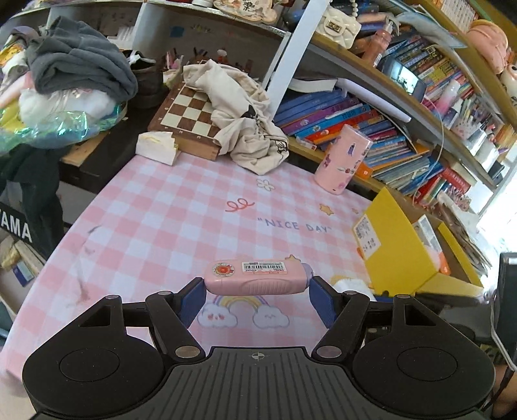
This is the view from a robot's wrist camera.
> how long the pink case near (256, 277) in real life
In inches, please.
~2.7 inches
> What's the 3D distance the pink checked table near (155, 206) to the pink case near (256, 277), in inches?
~8.9 inches
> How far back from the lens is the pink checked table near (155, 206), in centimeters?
~31.1 centimeters
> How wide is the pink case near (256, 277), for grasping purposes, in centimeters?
~2.3 centimeters
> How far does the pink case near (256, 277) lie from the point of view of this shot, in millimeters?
~143 millimeters
